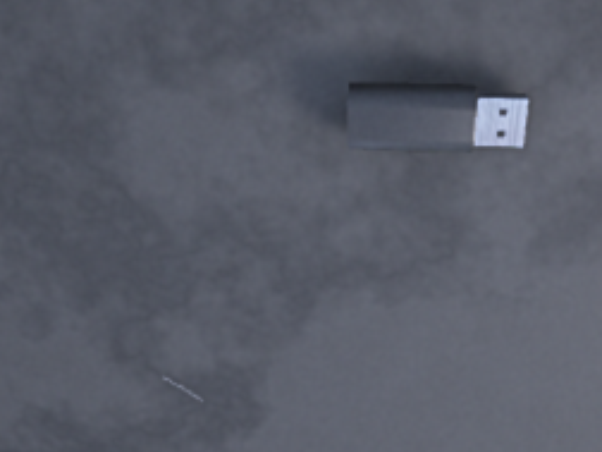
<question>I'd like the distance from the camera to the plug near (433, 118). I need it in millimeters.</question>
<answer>199 millimeters</answer>
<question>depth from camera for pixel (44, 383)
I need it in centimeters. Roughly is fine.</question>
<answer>26 centimeters</answer>
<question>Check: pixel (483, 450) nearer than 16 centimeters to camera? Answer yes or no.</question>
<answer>no</answer>
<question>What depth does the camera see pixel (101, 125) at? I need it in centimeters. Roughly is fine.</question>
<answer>22 centimeters</answer>
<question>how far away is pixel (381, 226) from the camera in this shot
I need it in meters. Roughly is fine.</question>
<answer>0.22 meters</answer>
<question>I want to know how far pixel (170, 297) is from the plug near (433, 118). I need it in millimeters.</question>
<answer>90 millimeters</answer>
